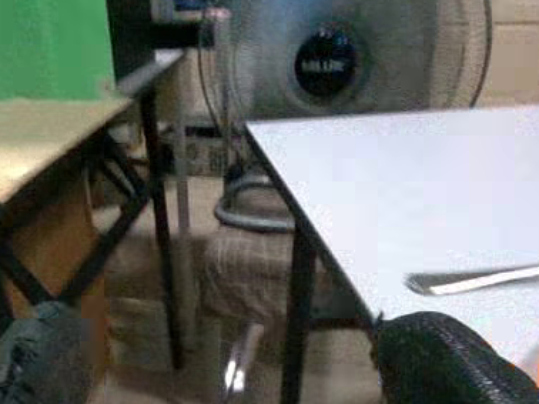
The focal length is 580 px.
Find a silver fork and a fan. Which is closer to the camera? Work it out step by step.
Silver fork: at (454, 281), depth ≈ 33.2 cm
Fan: at (314, 34), depth ≈ 86.0 cm
Depths: 33.2 < 86.0
Answer: silver fork
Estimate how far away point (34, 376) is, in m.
0.076
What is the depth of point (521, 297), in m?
0.316
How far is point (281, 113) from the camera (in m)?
0.934
